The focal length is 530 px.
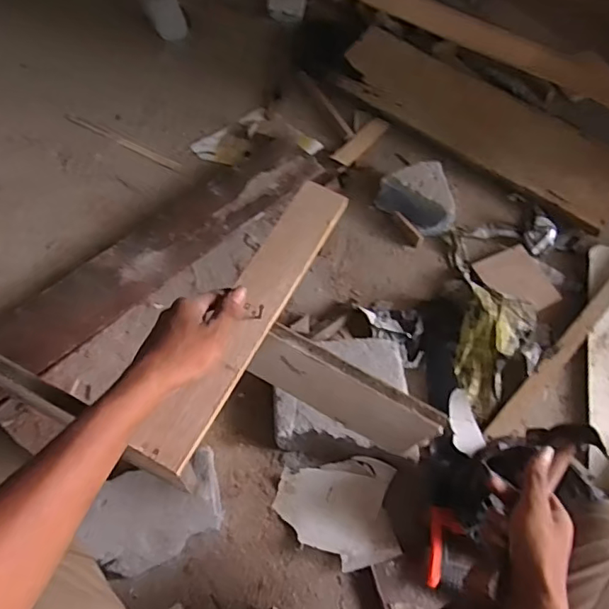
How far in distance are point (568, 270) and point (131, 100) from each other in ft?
3.15

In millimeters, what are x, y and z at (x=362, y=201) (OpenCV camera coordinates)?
(113, -202, 1049)

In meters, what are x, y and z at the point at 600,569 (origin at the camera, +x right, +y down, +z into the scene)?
(0.269, 0.241, 0.485)

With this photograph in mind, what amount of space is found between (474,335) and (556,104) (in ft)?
1.99

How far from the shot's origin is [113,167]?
41.71 inches

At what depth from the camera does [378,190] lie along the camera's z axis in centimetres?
102.7

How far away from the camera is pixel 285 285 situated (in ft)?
1.80

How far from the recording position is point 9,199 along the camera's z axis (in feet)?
3.30

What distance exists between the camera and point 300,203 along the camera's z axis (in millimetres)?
599

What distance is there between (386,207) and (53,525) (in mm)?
798

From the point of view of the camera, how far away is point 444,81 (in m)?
1.16

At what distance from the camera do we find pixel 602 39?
124.9 centimetres

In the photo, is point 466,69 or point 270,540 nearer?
point 270,540

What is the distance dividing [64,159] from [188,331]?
75.8 centimetres

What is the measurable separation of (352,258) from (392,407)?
493mm

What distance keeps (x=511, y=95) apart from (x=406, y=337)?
0.64 metres

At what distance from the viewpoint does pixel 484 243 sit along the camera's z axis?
1001 millimetres

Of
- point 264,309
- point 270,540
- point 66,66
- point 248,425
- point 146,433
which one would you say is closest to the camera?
point 146,433

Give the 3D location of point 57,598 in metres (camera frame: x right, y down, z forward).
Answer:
(-0.212, 0.252, 0.458)

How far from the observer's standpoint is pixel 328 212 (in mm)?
598

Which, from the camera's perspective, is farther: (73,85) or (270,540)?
(73,85)

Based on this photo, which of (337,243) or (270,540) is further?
(337,243)

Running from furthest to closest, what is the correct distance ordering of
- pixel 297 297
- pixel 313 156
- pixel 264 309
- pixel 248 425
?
pixel 313 156, pixel 297 297, pixel 248 425, pixel 264 309
